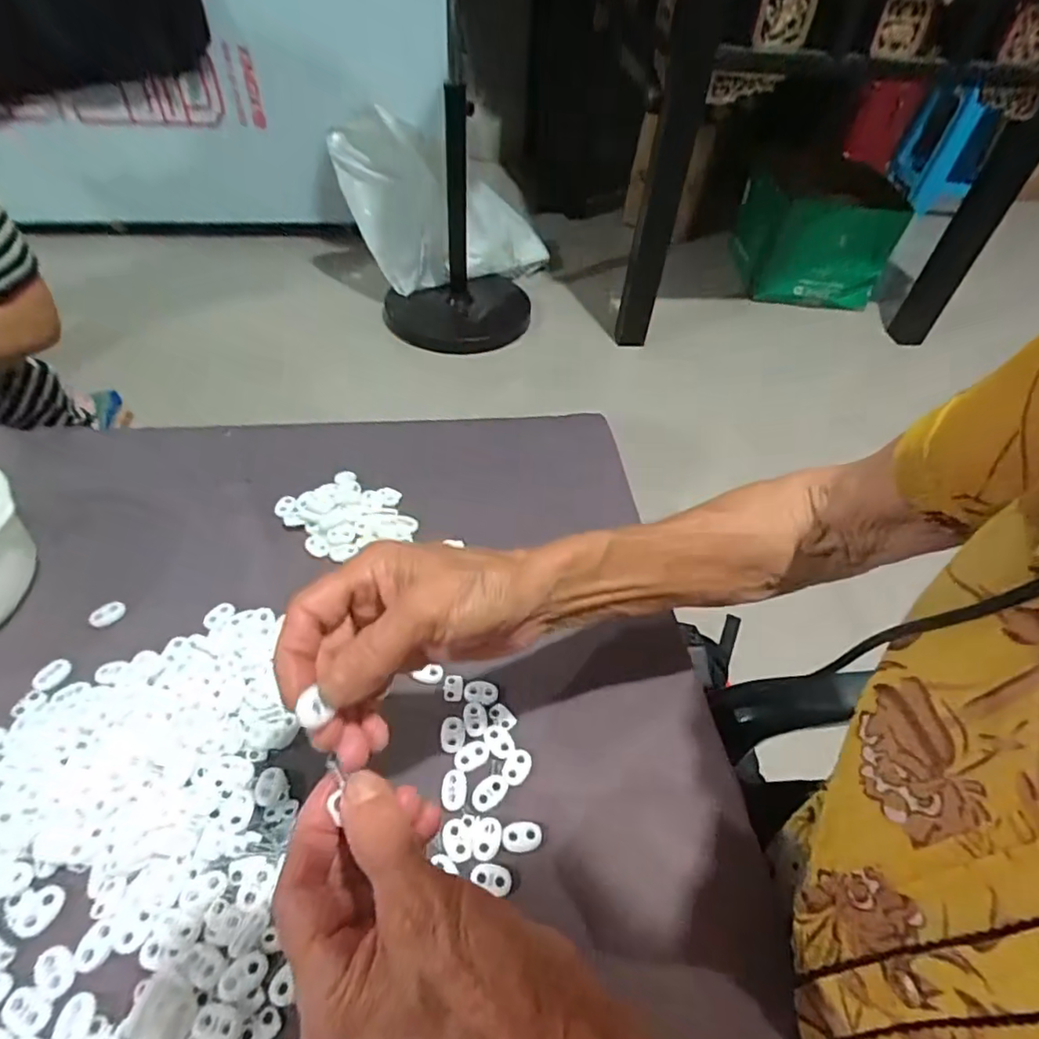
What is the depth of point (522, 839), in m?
0.33
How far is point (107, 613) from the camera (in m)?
0.41
